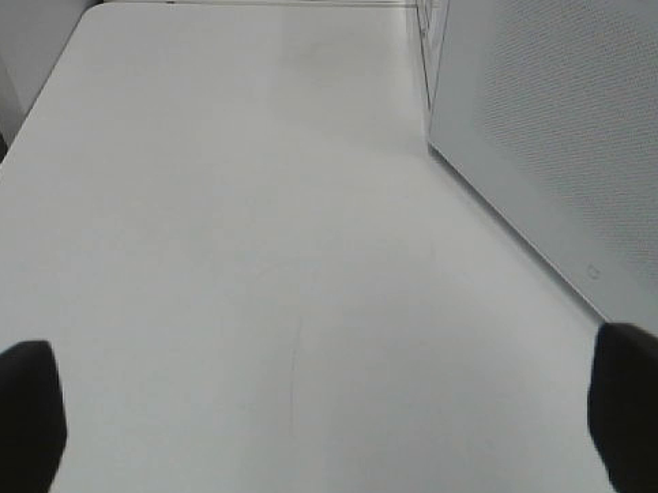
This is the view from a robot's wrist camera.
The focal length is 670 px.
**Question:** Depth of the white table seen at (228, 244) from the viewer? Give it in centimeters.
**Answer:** 48.1 cm

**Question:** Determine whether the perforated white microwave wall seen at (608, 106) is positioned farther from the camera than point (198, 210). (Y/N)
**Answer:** N

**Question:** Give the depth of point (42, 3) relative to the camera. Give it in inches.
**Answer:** 23.2 in

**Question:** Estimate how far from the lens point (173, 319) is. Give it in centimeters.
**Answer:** 44.1 cm

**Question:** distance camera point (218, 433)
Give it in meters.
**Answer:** 0.392 m

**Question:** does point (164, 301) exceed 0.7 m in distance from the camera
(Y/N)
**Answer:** N

